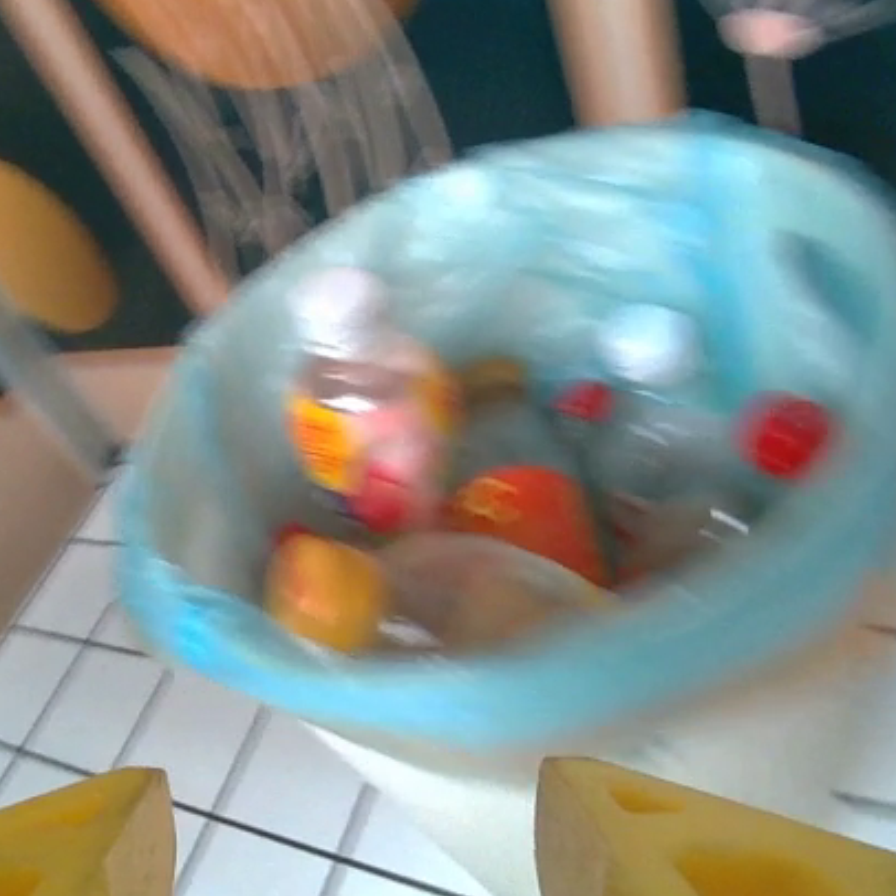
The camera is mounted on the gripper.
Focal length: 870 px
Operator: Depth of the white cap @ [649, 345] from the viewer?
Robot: ~364 millimeters
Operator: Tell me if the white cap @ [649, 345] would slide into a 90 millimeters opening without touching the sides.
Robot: Yes
